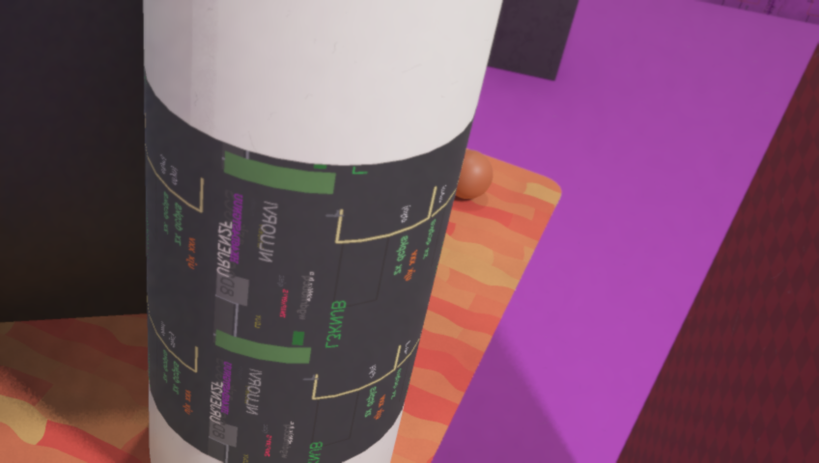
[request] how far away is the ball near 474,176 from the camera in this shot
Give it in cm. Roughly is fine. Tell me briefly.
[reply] Close to 46cm.
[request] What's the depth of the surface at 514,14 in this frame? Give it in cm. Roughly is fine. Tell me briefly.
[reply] The depth is 221cm.
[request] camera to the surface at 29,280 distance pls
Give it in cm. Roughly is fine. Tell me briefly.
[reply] It's about 35cm away.
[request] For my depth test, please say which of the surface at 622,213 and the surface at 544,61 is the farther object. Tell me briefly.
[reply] That's the surface at 544,61.
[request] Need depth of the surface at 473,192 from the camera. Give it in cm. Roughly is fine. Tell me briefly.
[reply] It's about 47cm away.
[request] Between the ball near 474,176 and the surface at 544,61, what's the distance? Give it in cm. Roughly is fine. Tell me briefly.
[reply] Just about 187cm.
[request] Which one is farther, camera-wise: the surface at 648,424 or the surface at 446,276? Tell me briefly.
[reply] Probably the surface at 648,424.
